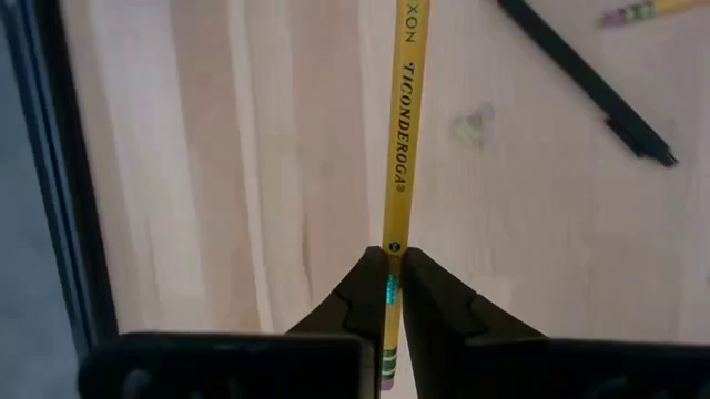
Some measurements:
The camera is separated from point [251, 316] by 28.7 centimeters.
The vector from point [194, 251] to point [685, 181] has a length of 33.4 centimeters.
Comparing point [194, 251] with point [685, 102], the nearer to the camera is point [685, 102].
